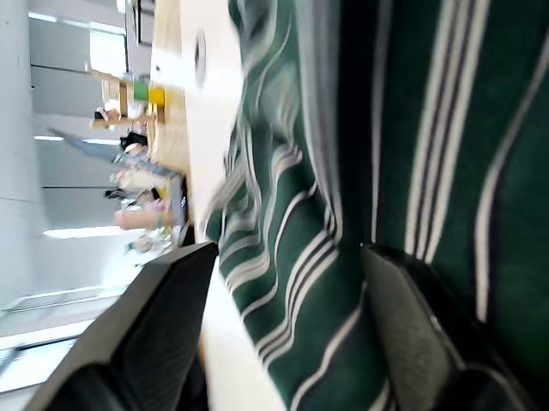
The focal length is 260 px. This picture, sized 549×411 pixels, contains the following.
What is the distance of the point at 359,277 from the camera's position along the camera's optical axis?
0.304 ft

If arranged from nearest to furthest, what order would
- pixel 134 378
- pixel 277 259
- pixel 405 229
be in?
pixel 134 378 < pixel 405 229 < pixel 277 259

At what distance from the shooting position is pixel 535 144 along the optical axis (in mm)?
53

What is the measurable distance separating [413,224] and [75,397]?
9.1cm

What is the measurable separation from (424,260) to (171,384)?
0.076 metres

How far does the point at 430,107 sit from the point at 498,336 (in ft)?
0.197

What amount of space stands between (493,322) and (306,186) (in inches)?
2.98

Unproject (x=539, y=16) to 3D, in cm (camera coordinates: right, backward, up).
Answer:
(5.0, -4.8, 4.0)

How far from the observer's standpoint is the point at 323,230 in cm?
10.4

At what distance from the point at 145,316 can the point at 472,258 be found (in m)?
0.080

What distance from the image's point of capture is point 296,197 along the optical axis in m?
0.115

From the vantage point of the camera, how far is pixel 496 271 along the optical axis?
0.202 feet

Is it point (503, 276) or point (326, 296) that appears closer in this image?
point (503, 276)

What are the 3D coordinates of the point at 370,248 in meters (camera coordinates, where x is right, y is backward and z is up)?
(0.029, -0.084, -0.008)

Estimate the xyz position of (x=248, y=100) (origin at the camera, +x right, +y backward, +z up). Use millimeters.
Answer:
(-19, -153, 73)

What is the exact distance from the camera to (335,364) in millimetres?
93

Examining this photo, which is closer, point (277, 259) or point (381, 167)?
point (381, 167)

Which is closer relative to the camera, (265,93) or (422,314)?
(422,314)

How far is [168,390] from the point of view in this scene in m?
0.069

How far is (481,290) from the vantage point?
0.210 feet

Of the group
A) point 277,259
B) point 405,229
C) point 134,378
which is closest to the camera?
point 134,378

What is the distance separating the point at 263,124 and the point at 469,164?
99mm

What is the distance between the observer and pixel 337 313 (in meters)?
0.094
